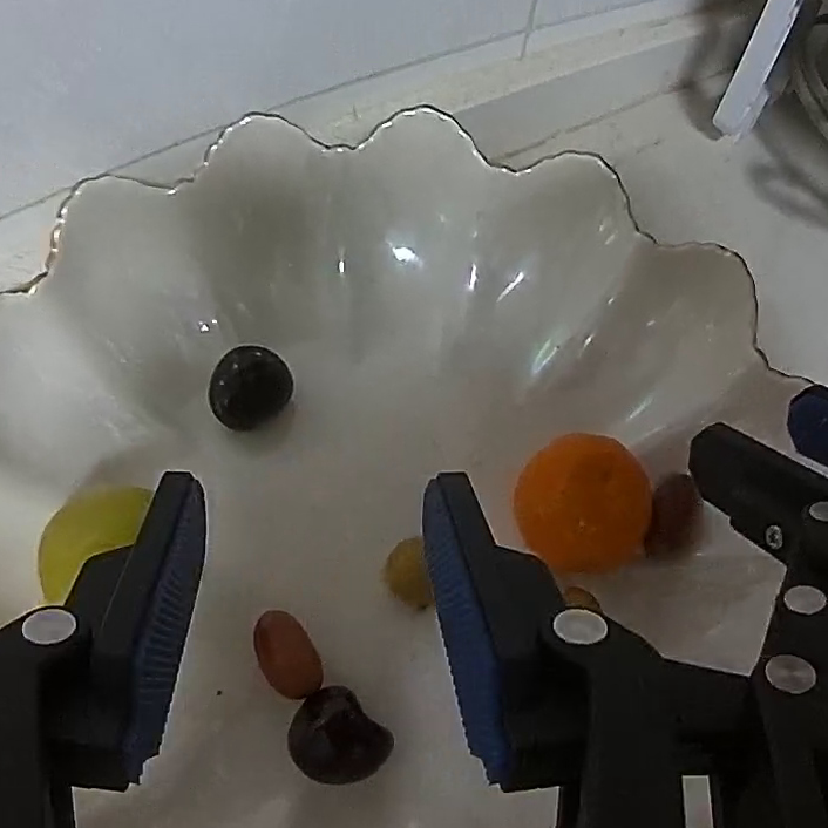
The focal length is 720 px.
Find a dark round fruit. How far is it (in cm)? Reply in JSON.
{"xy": [250, 387], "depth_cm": 23.7}
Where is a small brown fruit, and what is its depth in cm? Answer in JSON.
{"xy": [670, 513], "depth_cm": 21.3}
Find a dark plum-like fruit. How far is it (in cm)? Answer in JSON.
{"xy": [339, 733], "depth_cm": 17.2}
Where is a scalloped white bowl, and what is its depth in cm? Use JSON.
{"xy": [556, 264], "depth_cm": 25.0}
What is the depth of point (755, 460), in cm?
12.9
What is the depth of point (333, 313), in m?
0.266
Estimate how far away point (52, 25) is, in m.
0.192
